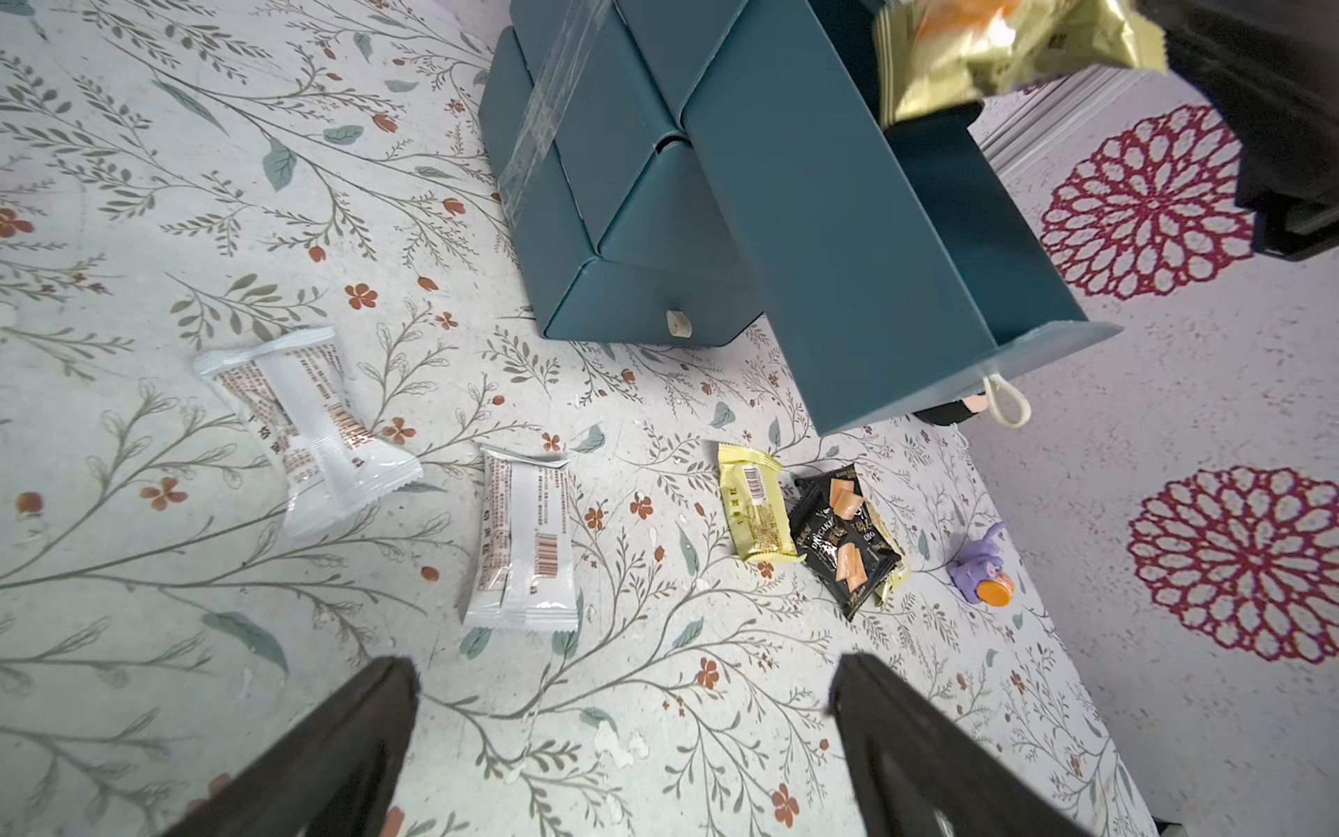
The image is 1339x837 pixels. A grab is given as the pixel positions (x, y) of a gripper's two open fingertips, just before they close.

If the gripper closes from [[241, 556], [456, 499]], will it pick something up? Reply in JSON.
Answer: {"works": false, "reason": "slips"}

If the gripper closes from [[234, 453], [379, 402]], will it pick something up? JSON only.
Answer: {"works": true}

